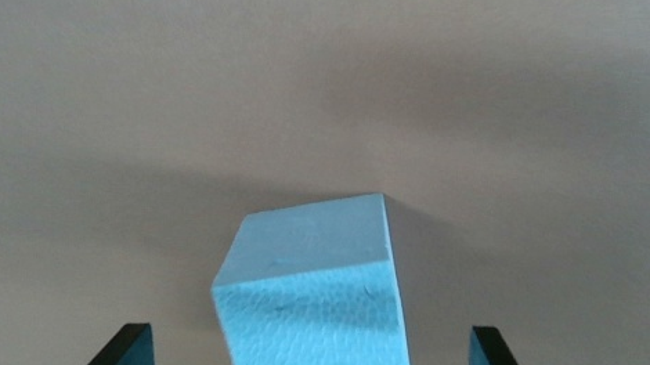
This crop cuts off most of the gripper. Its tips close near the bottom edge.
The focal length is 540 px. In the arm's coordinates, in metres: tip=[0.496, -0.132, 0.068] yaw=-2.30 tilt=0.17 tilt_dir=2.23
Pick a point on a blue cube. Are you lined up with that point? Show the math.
Blue cube: at (313, 329)
Where the gripper would land: (314, 331)
Gap right in the image ≈ -0.001 m
Gap up in the image ≈ 0.001 m
Image right, in the arm's axes = (cos(yaw), sin(yaw)) = (cos(-2.30), sin(-2.30)) = (-0.666, -0.746)
Image up, in the arm's axes = (-sin(yaw), cos(yaw)) = (0.746, -0.666)
Move = gap right · image right + gap up · image up = -0.001 · (-0.666, -0.746) + 0.001 · (0.746, -0.666) = (0.001, 0.000) m
Goal = tip + move = (0.496, -0.132) + (0.001, 0.000) = (0.497, -0.132) m
Distance to move = √(0.001² + 0.000²) = 0.001 m
Lined up (within 0.02 m)? 0.001 < 0.02, so yes
